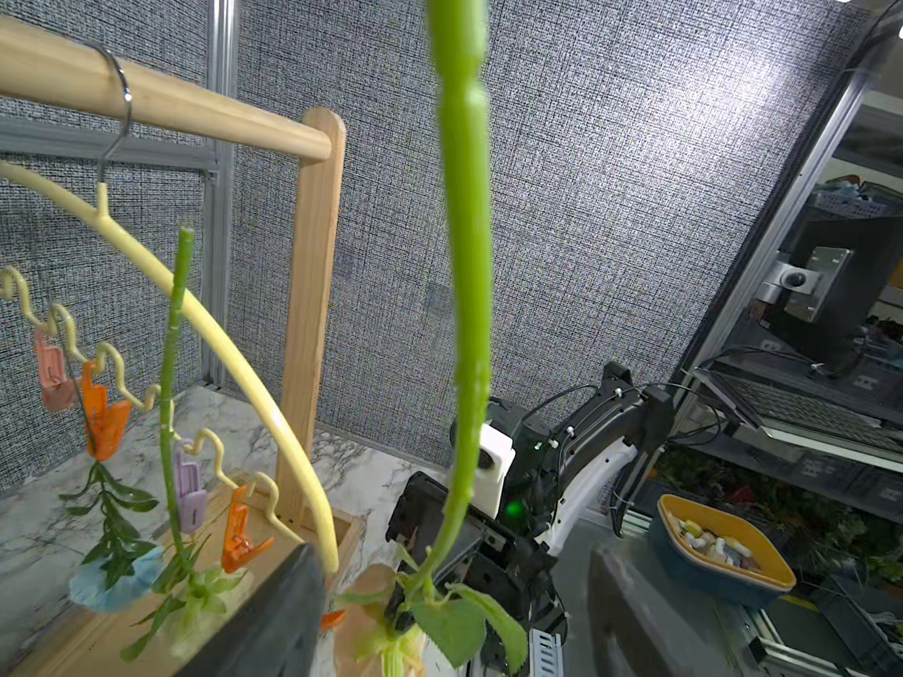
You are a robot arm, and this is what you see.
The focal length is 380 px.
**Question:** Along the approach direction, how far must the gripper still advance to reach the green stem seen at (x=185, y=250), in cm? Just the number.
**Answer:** 13.3

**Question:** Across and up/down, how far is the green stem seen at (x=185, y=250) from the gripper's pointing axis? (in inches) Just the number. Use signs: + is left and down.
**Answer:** 5.4, -1.6

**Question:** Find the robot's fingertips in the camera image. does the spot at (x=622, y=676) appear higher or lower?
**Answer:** lower

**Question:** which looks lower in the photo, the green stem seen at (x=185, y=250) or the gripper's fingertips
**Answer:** the gripper's fingertips

